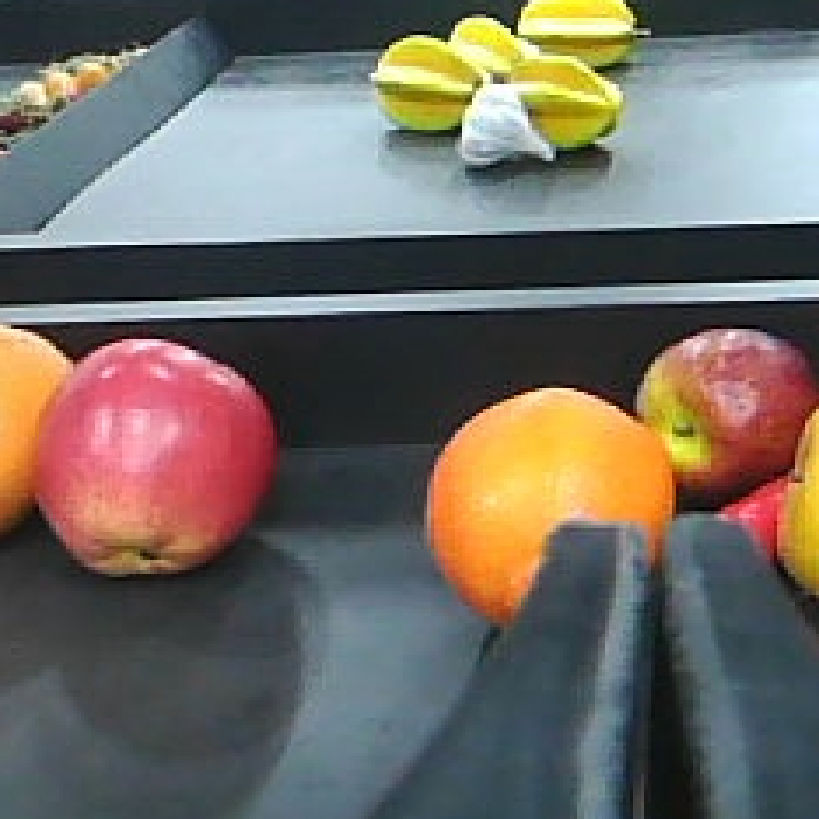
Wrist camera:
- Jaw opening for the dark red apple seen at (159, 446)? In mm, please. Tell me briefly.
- Approximately 92 millimeters.
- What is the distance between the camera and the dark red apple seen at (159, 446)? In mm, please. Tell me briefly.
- 688 millimeters, roughly.
